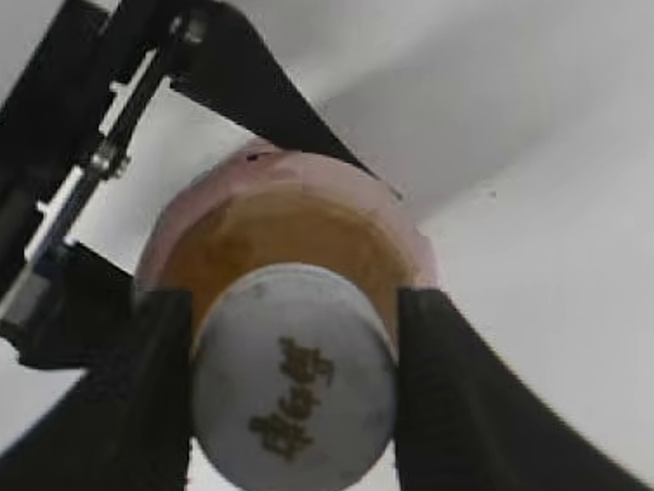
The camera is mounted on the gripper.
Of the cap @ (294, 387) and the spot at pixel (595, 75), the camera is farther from the spot at pixel (595, 75).
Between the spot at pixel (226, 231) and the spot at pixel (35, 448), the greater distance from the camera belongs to the spot at pixel (226, 231).
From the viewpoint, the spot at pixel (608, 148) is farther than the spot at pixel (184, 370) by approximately 22.3 cm.
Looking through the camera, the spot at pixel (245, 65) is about 20.0 cm away.
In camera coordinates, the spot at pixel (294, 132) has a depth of 21.1 cm.
